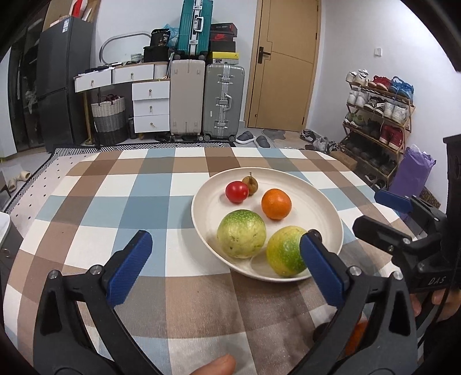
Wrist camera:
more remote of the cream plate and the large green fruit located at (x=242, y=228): The cream plate
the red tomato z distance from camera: 238 mm
